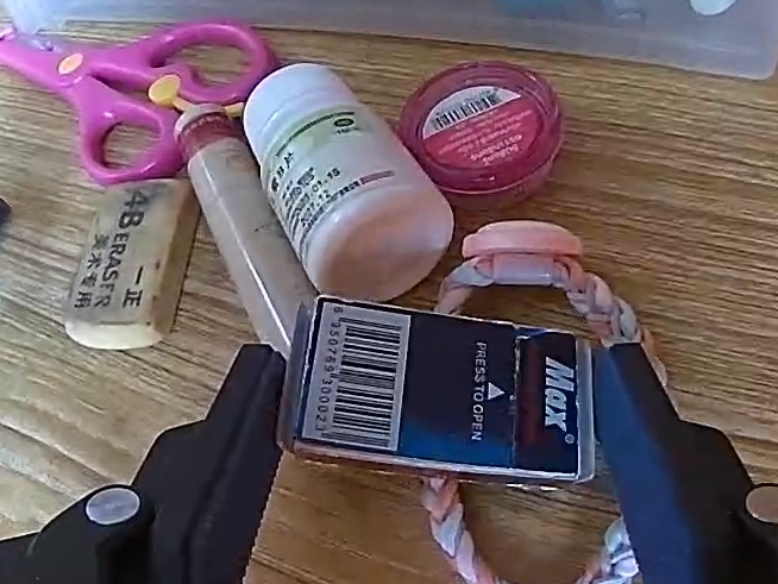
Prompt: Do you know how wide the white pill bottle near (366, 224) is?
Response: approx. 2.7 cm

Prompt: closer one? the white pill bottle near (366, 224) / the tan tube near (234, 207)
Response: the white pill bottle

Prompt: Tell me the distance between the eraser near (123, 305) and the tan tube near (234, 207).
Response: approx. 3.2 cm

